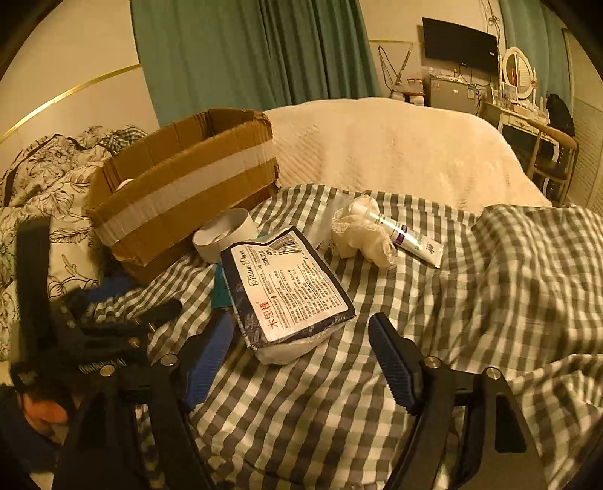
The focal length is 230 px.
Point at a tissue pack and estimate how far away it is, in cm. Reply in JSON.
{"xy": [290, 287], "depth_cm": 17.8}
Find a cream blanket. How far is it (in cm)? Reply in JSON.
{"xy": [396, 151], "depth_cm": 36.7}
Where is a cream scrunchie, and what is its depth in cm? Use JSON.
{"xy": [362, 234], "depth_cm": 21.6}
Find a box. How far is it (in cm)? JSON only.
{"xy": [181, 177], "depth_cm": 24.0}
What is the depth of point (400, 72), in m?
1.51
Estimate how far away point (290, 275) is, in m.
0.18
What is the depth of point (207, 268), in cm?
27.2
